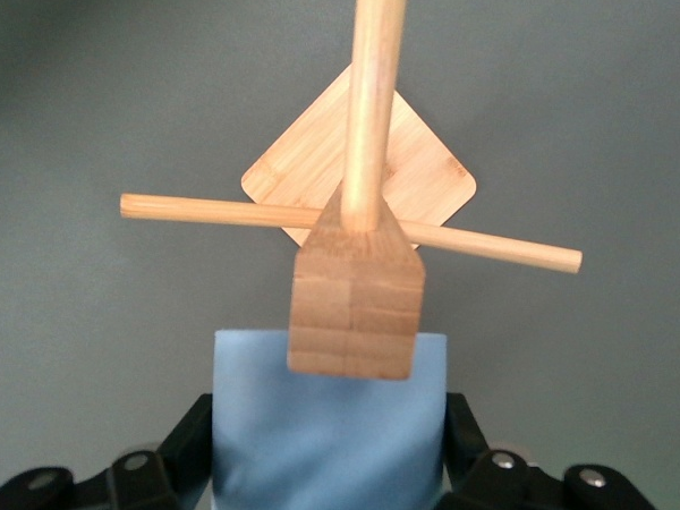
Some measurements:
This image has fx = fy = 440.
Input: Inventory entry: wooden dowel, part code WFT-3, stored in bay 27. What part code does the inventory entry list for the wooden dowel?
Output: The part code listed for the wooden dowel is WFT-3.
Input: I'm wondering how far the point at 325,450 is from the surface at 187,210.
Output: 110 mm
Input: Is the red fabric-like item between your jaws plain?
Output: It's plain, but blue, not red.
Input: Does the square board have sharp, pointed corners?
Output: No, its corners are rounded.
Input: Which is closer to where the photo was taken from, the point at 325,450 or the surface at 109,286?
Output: the point at 325,450
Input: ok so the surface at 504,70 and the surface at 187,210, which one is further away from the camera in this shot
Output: the surface at 504,70
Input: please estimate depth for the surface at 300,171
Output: 412 mm
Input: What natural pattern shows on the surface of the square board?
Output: Wood grain lines
